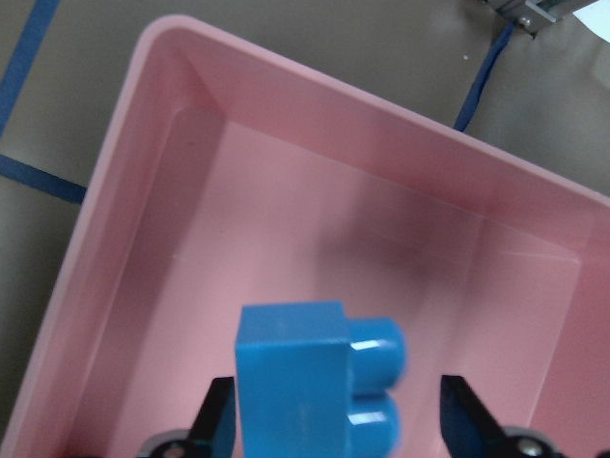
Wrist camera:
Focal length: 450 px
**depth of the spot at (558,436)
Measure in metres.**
Depth: 0.307 m.

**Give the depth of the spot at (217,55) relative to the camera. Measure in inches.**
Depth: 6.8 in.

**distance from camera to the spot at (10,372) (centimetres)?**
Looks like 24.1 cm.

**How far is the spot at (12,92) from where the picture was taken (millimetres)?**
It's roughly 232 mm from the lens.

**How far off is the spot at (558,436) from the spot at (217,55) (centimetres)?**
32.5 cm

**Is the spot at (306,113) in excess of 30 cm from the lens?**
Nope.

